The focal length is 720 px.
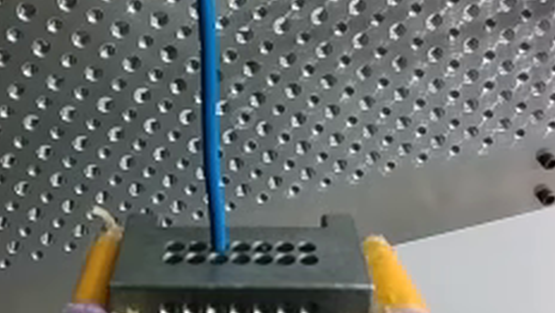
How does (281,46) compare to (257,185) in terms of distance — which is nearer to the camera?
(281,46)

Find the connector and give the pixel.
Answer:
[240, 273]

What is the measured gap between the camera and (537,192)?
0.480 meters

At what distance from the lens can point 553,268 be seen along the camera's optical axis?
0.713m

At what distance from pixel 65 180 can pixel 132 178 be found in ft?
0.123

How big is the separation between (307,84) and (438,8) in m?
0.080

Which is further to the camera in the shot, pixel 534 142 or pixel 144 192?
pixel 534 142

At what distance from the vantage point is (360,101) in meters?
0.413

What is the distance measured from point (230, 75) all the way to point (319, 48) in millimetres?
50

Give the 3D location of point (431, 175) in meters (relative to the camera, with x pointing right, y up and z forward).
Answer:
(0.096, -0.012, 0.454)

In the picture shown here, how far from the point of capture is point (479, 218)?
0.484 meters

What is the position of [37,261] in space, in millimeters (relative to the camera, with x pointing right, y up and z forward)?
(-146, -64, 431)

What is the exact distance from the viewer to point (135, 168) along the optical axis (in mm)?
406

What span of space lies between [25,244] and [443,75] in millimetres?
263

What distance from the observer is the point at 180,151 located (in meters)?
0.406

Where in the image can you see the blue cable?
(206,60)

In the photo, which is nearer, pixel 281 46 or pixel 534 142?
pixel 281 46

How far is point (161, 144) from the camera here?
40.0 cm

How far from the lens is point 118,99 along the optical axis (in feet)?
1.241
